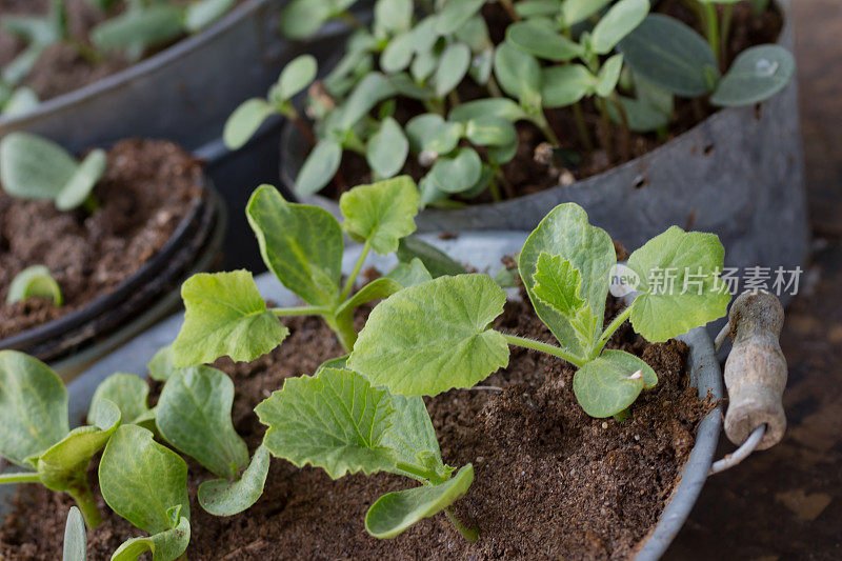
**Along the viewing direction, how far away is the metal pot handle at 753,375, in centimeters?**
51.9

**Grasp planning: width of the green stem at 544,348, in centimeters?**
0.4

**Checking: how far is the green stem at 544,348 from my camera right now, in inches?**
22.1

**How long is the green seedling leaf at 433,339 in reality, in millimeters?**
68

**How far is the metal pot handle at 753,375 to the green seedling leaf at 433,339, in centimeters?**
13.2

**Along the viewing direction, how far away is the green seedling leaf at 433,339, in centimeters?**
54.2

